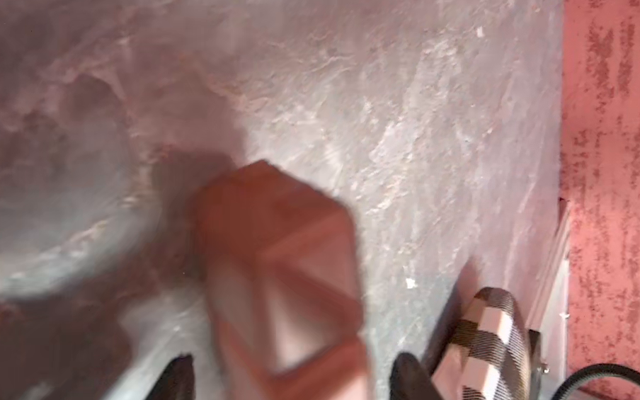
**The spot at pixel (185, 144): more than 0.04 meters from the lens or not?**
Yes.

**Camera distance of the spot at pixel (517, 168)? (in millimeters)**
About 386 millimeters.

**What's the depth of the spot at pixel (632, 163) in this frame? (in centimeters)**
Around 57.3 centimeters.

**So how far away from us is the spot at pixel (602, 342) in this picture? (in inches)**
Looks like 27.7 inches.

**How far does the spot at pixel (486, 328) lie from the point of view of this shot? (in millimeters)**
That's 274 millimeters.

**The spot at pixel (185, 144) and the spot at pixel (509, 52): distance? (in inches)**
I'd say 11.2 inches.

